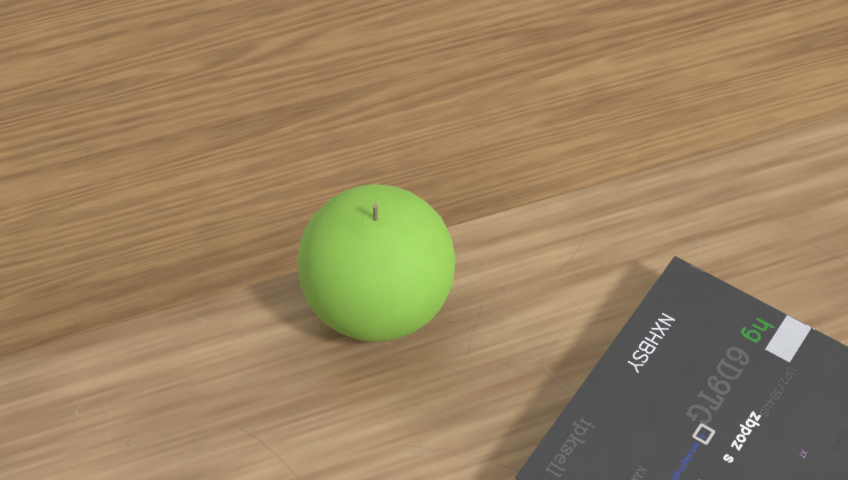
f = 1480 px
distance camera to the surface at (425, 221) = 71.6 centimeters
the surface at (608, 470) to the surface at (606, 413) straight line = 3.0 centimeters
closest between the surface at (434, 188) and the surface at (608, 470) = the surface at (608, 470)
